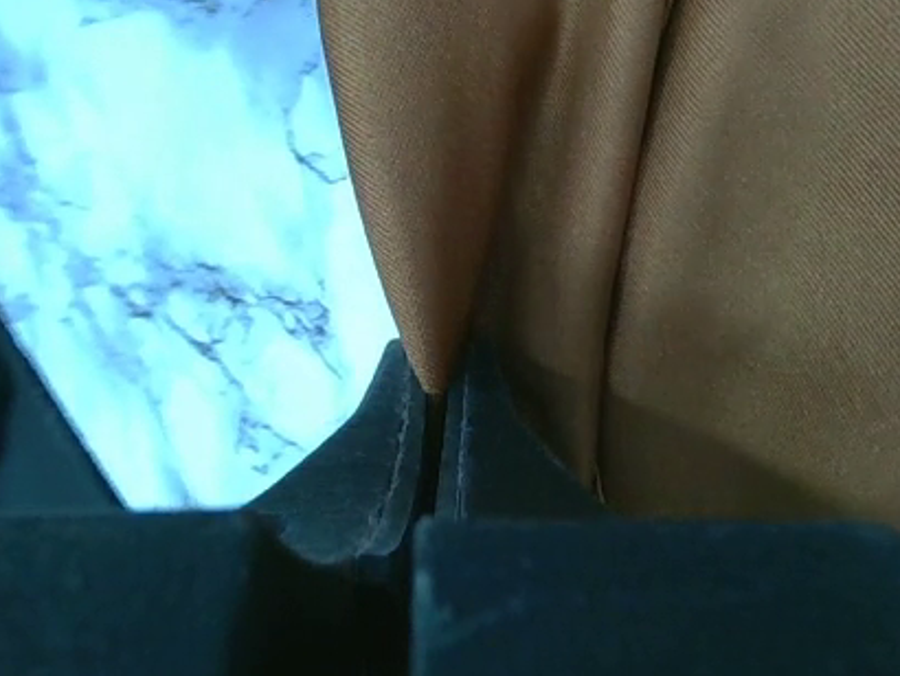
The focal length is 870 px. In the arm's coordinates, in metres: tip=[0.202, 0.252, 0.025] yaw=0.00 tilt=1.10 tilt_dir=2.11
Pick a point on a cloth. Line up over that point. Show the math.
Cloth: pixel (754, 44)
Spot straight below the gripper: (511, 353)
Offset right in the picture ~ 0.052 m
Offset up in the picture ~ 0.048 m
Picture right, in the arm's axes = (cos(yaw), sin(yaw)) = (cos(0.00), sin(0.00)) = (1.000, 0.000)
Picture up, in the arm's axes = (-sin(yaw), cos(yaw)) = (0.000, 1.000)
Move = offset right * picture right + offset up * picture up = 0.052 * (1.000, 0.000) + 0.048 * (0.000, 1.000) = (0.052, 0.048) m
Target = tip + move = (0.202, 0.252) + (0.052, 0.048) = (0.254, 0.300) m
Length of the move = sqrt(0.052**2 + 0.048**2) = 0.071 m
Lined up before moving (within 0.02 m)? 0.071 >= 0.02, so no
